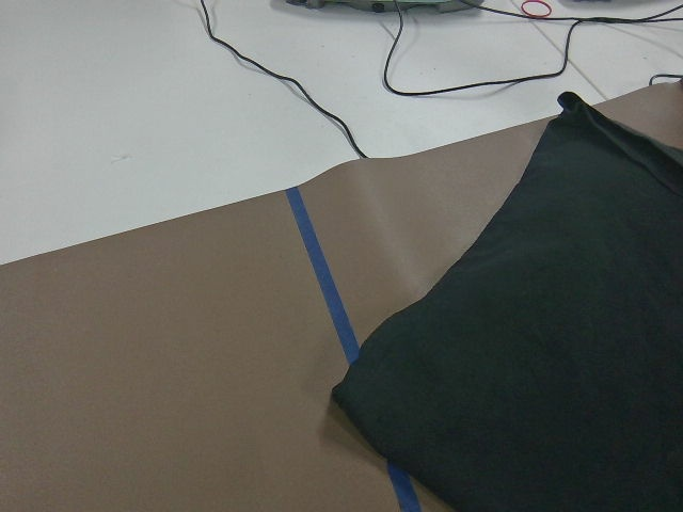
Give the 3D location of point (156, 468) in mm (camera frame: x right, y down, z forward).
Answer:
(-105, 119, 280)

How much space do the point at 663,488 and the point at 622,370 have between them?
0.220 feet

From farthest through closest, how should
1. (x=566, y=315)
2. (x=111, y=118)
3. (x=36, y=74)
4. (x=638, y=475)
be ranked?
1. (x=36, y=74)
2. (x=111, y=118)
3. (x=566, y=315)
4. (x=638, y=475)

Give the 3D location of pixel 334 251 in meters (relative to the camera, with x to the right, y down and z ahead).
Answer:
(-0.005, -0.006, 0.356)

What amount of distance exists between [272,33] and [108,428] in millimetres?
563

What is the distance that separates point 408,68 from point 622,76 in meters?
0.266

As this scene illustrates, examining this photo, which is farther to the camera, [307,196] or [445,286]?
[307,196]

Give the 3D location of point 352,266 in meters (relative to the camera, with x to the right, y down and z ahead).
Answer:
(0.008, 0.005, 0.349)

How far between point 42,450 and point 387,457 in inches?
7.85

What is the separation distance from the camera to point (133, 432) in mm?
290

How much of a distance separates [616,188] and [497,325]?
0.153m

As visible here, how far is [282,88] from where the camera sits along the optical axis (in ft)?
2.020

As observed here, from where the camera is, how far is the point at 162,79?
0.628 metres

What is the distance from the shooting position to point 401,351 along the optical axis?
30.0 cm

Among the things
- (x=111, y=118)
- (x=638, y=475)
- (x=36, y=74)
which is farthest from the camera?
(x=36, y=74)

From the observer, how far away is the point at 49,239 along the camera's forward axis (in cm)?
49.3

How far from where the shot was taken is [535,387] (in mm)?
297

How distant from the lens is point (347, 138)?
1.859 feet

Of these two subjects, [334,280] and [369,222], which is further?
[369,222]

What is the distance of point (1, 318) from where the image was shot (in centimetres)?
33.2

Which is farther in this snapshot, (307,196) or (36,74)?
(36,74)

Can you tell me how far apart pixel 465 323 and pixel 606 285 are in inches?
4.08

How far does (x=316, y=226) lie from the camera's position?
368 mm
